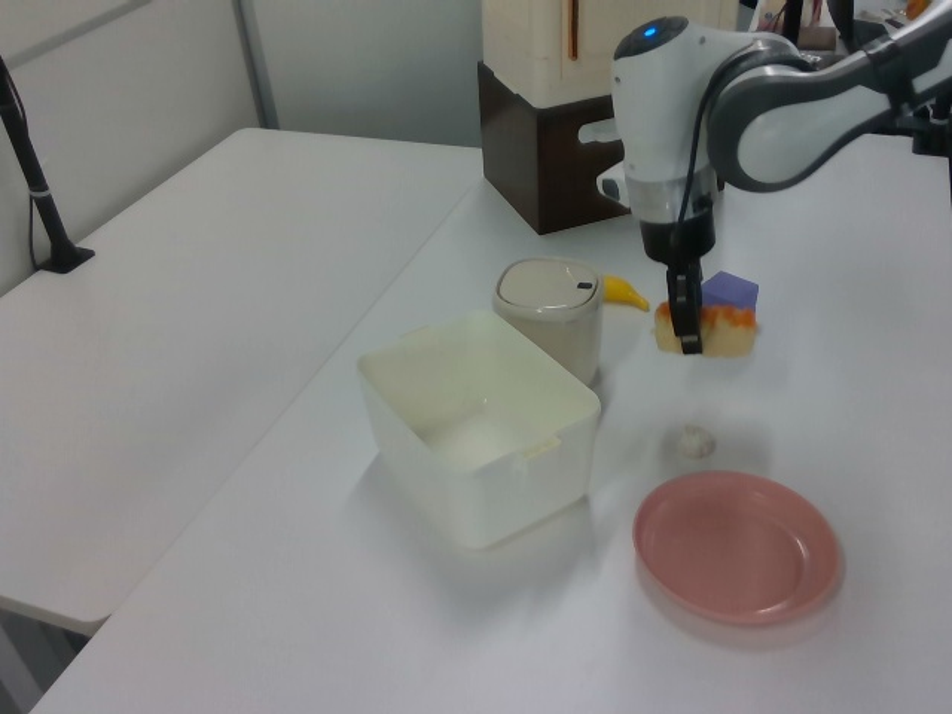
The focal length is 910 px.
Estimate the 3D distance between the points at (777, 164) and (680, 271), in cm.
20.2
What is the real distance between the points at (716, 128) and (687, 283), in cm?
21.1
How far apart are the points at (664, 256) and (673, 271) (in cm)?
1.9
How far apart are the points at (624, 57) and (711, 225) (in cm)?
20.6
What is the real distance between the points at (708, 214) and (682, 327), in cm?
12.4
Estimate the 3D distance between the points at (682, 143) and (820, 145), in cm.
13.9
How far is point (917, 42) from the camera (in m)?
0.72
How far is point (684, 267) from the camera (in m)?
0.94
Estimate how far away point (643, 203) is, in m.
0.91
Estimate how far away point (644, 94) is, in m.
0.83
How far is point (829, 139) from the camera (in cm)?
75.8
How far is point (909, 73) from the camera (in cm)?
72.9
